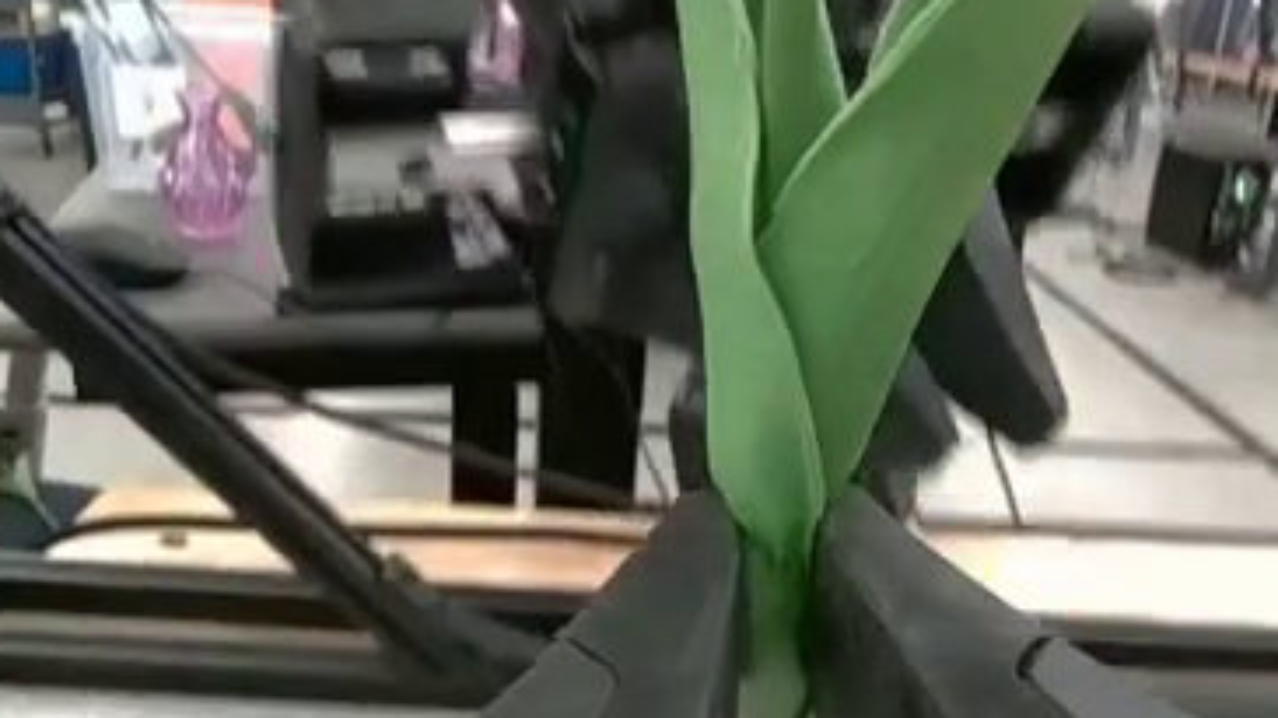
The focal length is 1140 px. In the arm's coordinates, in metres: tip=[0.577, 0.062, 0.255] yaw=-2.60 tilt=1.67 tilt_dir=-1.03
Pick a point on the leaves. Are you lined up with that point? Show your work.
Leaves: pixel (877, 173)
Going straight down, the gripper lands at: (775, 542)
Gap right in the image: about 0.008 m
Gap up in the image: about 0.011 m
Image right, in the arm's axes = (cos(yaw), sin(yaw)) = (cos(-2.60), sin(-2.60)) = (-0.857, -0.516)
Image up, in the arm's axes = (-sin(yaw), cos(yaw)) = (0.516, -0.857)
Move = gap right * image right + gap up * image up = 0.008 * (-0.857, -0.516) + 0.011 * (0.516, -0.857) = (-0.001, -0.014) m
Goal = tip + move = (0.577, 0.062) + (-0.001, -0.014) = (0.576, 0.048) m
Distance to move = sqrt((-0.001)^2 + (-0.014)^2) = 0.014 m
Lined up (within 0.02 m)? 0.014 < 0.02, so yes
